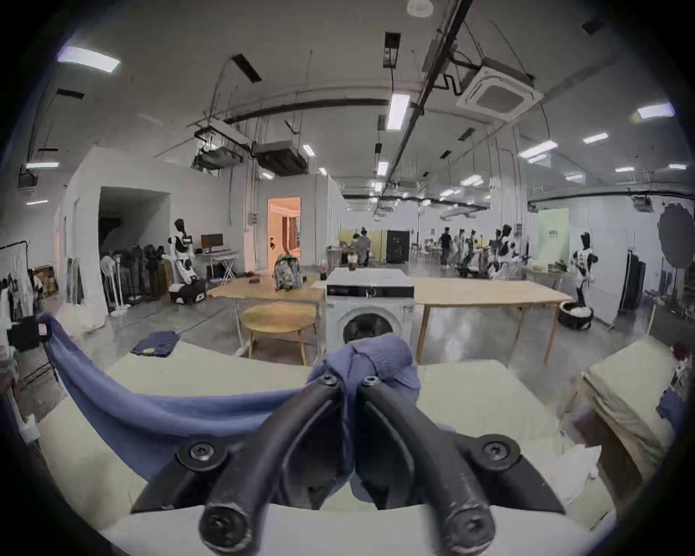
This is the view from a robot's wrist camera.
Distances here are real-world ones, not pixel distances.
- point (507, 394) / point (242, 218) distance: 6.55 metres.
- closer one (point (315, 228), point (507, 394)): Point (507, 394).
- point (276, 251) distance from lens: 6.69 metres.
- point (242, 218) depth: 5.44 metres.
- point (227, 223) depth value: 5.48 metres.
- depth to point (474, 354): 1.92 metres.
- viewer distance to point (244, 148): 4.45 metres.
